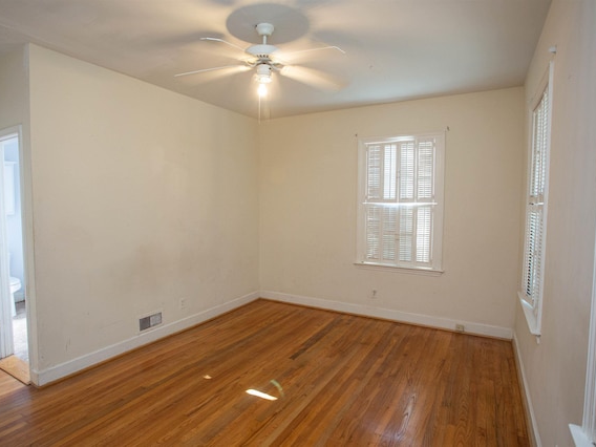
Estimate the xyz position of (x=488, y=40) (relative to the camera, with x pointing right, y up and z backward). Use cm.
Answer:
(141, 135, -258)

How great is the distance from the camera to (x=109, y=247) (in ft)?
10.5

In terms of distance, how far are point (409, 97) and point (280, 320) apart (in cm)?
312

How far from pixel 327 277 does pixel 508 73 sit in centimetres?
307

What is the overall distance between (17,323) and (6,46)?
3185 millimetres

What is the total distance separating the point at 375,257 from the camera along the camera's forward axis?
177 inches

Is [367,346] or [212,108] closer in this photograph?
[367,346]

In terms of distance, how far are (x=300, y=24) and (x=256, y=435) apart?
8.95 ft

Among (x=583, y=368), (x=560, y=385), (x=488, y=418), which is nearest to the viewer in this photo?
(x=583, y=368)

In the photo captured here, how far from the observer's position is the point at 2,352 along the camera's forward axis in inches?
127

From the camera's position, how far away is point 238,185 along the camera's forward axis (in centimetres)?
483

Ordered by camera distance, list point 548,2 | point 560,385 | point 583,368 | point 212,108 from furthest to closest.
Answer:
1. point 212,108
2. point 548,2
3. point 560,385
4. point 583,368

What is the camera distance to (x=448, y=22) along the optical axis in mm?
2318

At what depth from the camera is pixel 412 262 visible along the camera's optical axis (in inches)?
168

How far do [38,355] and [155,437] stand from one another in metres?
1.31

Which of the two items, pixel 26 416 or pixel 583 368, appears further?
pixel 26 416

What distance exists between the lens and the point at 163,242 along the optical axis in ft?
12.3

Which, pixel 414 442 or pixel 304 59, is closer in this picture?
pixel 414 442

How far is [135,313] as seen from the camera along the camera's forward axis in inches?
137

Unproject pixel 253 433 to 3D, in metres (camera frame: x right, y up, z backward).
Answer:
(-0.29, -1.37, -2.24)

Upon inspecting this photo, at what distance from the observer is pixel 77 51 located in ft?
9.09

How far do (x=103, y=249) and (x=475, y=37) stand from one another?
3.54 metres

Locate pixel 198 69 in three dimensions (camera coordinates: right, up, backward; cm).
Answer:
(-91, 141, -315)
